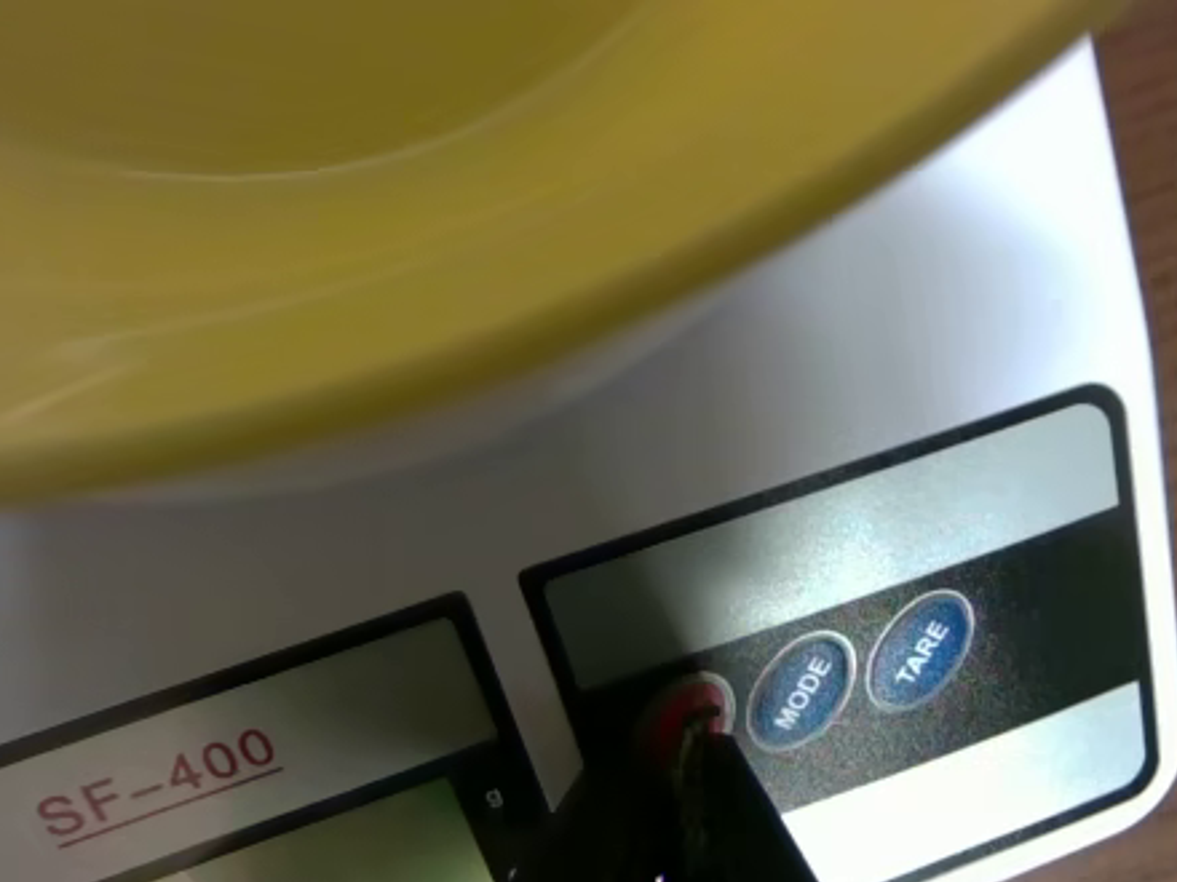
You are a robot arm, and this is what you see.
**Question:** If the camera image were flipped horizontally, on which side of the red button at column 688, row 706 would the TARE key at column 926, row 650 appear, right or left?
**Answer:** left

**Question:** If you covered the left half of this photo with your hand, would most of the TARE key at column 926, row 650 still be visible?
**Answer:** yes

